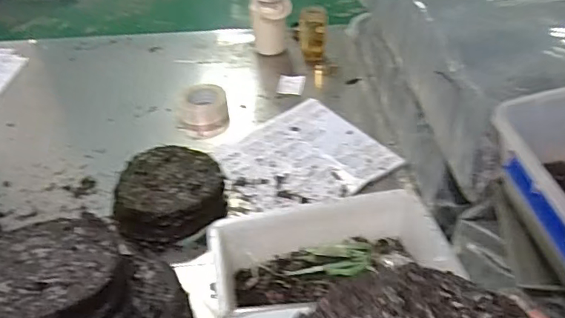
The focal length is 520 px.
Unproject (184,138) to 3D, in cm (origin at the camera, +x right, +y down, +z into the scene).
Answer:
(-23.2, -4.8, 123.8)

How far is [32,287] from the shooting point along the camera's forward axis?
2.314 ft

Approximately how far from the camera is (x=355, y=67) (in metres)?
1.58

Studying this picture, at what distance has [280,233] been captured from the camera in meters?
0.89

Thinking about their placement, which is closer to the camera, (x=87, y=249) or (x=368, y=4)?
(x=87, y=249)

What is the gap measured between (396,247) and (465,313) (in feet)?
1.74

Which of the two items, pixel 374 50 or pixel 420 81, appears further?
pixel 374 50

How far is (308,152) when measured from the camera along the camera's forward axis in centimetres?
116.8

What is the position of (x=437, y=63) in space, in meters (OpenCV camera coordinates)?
(0.286, -0.177, 0.944)

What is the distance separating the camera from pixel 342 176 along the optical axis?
3.591 ft

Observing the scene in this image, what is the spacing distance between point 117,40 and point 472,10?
1080 millimetres

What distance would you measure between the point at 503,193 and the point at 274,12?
0.90 metres

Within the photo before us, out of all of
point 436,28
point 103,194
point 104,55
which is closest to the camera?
point 436,28

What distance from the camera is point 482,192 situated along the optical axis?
2.619ft

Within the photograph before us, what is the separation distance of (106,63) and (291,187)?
76.2cm

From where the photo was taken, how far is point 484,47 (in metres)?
0.92

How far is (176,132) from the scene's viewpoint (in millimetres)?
1259

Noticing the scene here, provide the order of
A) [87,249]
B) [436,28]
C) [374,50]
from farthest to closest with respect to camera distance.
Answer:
[374,50]
[436,28]
[87,249]

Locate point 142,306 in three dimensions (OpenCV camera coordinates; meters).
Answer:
(-0.213, 0.225, 0.801)

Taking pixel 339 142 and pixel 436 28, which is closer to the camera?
pixel 436 28

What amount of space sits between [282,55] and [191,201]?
703 mm

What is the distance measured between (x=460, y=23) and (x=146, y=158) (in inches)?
26.58

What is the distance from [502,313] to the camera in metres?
0.38
